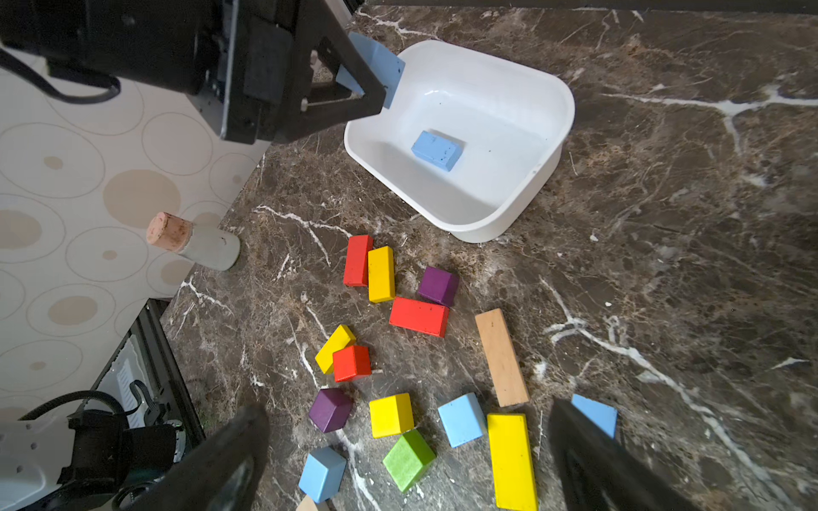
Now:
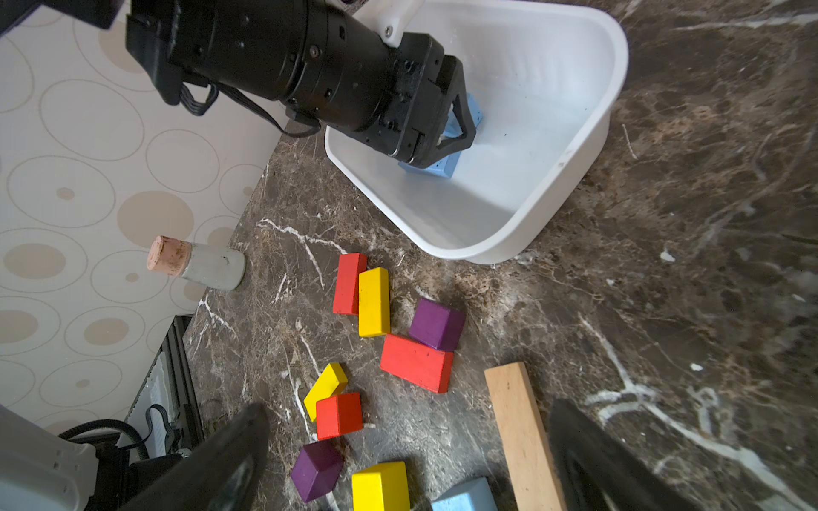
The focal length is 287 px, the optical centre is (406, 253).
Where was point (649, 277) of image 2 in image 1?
[583, 250]
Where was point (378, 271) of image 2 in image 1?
[386, 249]
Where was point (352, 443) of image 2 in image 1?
[360, 387]
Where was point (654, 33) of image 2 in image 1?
[589, 94]
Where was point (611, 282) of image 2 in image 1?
[560, 255]
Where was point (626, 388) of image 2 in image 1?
[568, 321]
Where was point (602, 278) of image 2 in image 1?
[554, 252]
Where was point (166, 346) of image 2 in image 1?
[137, 329]
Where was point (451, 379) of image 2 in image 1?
[447, 327]
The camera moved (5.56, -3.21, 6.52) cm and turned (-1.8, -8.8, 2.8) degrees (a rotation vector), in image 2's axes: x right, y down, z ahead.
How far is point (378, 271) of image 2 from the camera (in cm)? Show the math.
Match in image 1: (386, 249)
Lens distortion: small
Without the rotation = (386, 249) rotated by (1.8, 8.8, -2.8) degrees = (430, 240)
Disparity in x = 430 - 378 = 52 px
Pixels from centre = 430 - 406 = 24 px
Depth = (focal length * move right - pixels from centre * move ahead) / disparity = (287 * 5.56 - 24 * 6.52) / 52 = (1595.72 - 156.48) / 52 = 1439.24 / 52 = 27.7 cm
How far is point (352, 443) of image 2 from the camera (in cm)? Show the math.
Match in image 1: (360, 387)
Lens distortion: small, but non-square pixels can throw off triangulation
Depth ~ 26.5 cm
